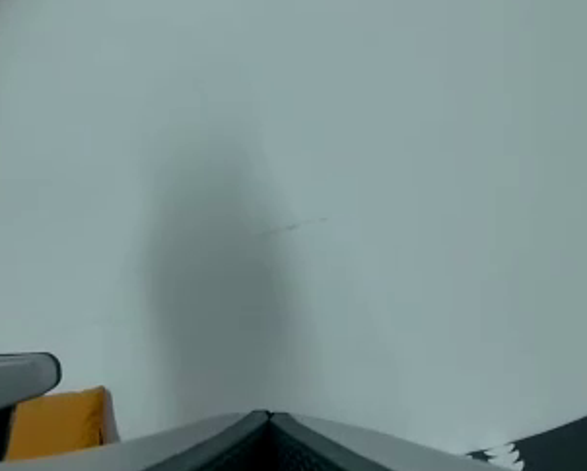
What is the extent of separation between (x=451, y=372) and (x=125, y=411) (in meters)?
0.543

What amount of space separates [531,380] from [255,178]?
0.477 metres

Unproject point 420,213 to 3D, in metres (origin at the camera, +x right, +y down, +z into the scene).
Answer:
(0.162, -0.031, 0.365)

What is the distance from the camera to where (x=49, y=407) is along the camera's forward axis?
40.4cm

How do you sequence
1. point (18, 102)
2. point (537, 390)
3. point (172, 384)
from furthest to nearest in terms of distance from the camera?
point (18, 102), point (172, 384), point (537, 390)

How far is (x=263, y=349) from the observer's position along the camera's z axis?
1.289 ft

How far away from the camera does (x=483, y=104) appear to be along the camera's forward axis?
0.358 metres

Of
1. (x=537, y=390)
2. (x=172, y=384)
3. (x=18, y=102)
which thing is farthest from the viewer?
(x=18, y=102)

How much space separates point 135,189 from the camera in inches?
17.87

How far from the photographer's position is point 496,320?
1.098ft

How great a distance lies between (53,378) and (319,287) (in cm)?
31.0

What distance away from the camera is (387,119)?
1.255ft

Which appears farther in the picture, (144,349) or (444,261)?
(144,349)

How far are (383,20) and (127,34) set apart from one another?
1.574ft

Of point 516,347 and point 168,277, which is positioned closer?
point 516,347

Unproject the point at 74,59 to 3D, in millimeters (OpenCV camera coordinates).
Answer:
(-477, -413, 524)

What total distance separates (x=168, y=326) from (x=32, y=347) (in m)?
0.407

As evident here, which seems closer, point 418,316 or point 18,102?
point 418,316

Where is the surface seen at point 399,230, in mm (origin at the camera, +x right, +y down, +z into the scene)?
(135, -8, 369)

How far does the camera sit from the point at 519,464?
27.2cm

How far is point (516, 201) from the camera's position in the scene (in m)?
0.341

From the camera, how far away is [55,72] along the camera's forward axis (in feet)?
1.758

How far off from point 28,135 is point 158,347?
0.602m
